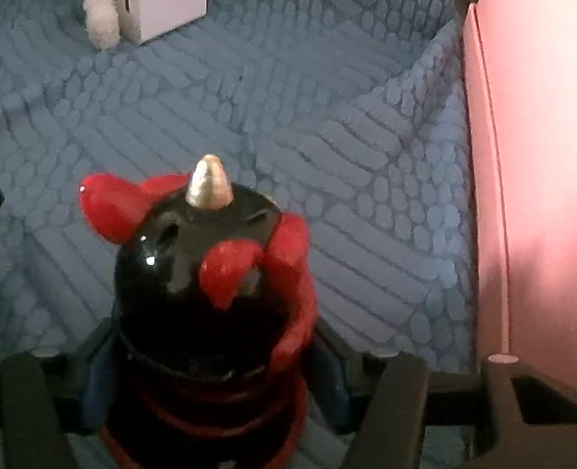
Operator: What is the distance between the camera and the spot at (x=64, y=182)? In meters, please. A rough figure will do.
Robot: 0.24 m.
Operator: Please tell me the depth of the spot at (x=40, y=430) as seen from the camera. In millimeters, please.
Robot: 67 mm.
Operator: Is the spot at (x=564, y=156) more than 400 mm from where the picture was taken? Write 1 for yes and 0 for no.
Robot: 0
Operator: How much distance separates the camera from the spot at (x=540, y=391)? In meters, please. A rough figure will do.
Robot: 0.08 m.
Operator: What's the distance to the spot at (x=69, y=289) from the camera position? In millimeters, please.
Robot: 204 mm.
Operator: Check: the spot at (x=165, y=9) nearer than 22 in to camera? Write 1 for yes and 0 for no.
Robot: 1
